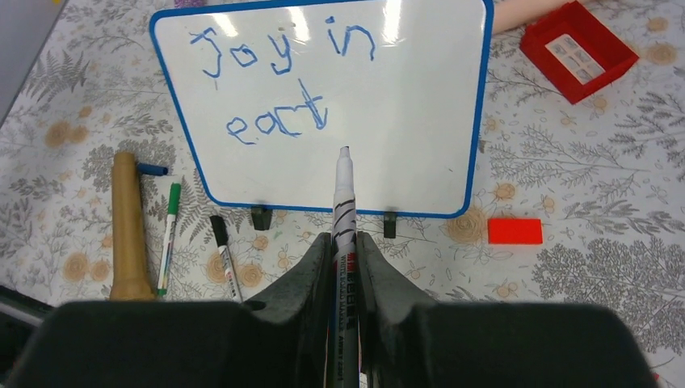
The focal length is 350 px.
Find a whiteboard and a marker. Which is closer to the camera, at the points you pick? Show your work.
Whiteboard: at (308, 77), depth ≈ 31.3 cm
Marker: at (217, 221), depth ≈ 43.1 cm
Comparison: 31.3 < 43.1
Closer: whiteboard
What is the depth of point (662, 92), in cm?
37.6
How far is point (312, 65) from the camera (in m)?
0.306
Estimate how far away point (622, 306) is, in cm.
33.2
